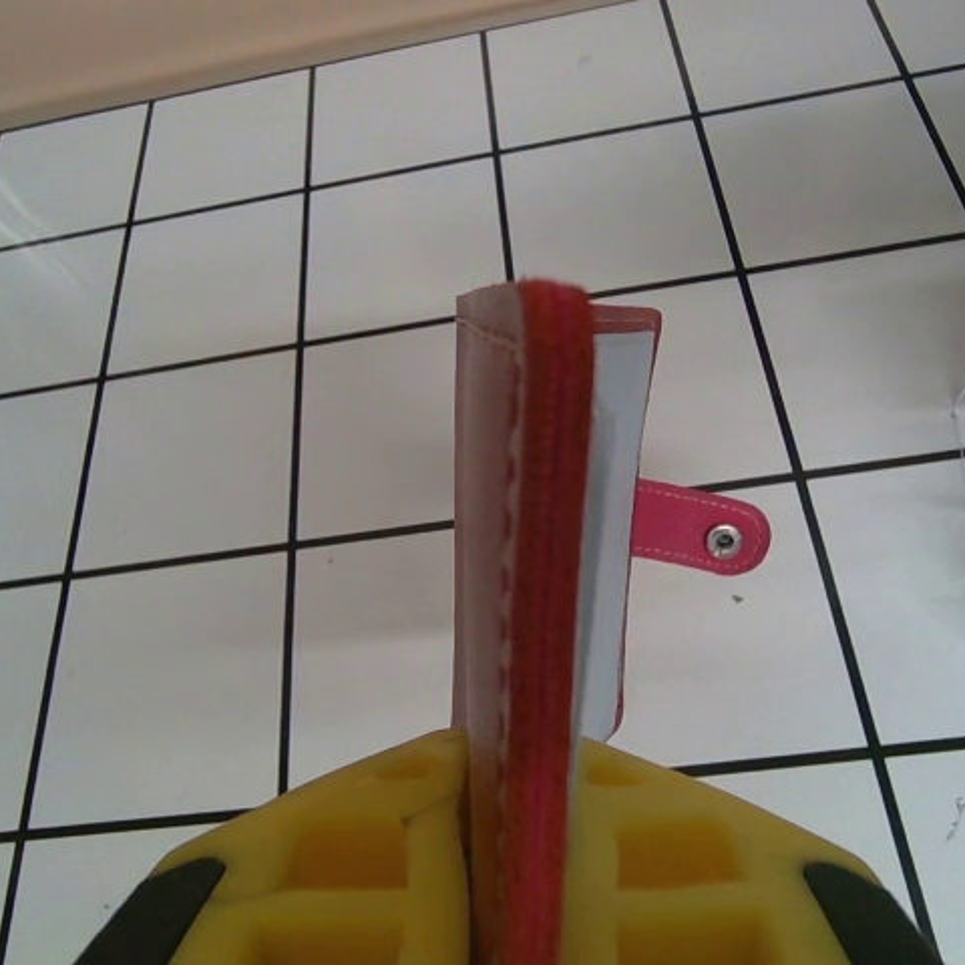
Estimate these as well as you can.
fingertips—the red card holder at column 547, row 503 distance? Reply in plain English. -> The distance from the fingertips to the red card holder at column 547, row 503 is 52 mm.
